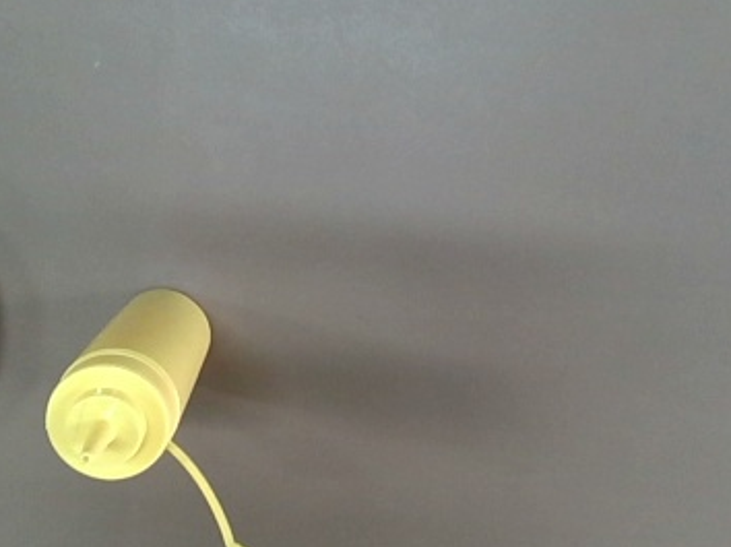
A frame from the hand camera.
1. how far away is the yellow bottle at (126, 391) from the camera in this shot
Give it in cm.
38.5
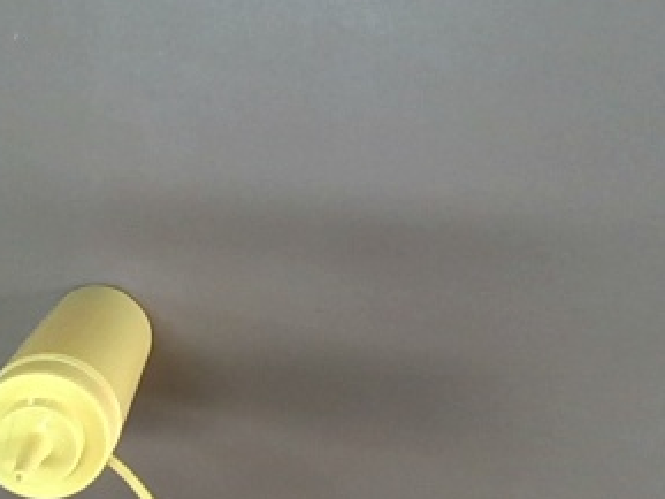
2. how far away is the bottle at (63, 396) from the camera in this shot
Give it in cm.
37.9
